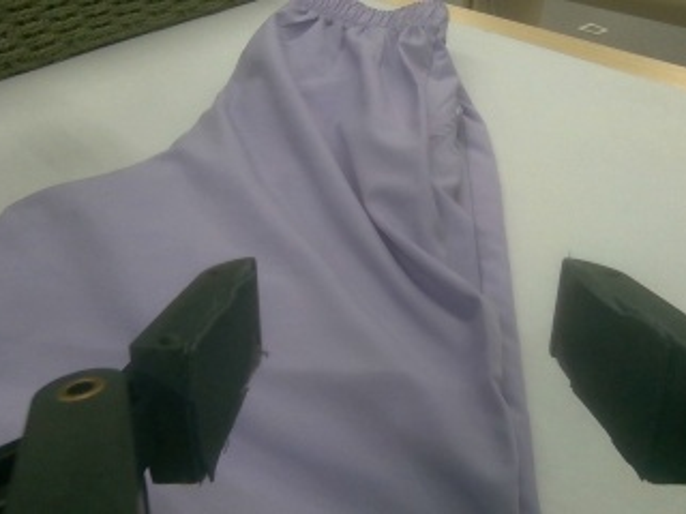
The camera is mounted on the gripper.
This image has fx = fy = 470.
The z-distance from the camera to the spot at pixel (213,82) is 35.3 centimetres.
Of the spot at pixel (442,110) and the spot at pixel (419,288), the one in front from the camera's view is the spot at pixel (419,288).
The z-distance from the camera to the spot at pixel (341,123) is 26.1 centimetres.
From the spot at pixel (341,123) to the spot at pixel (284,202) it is 6.3 centimetres.
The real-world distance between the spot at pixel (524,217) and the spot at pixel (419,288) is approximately 7.8 centimetres.
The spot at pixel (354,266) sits 20.7 centimetres from the camera.
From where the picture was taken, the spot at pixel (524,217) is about 23.4 centimetres away.
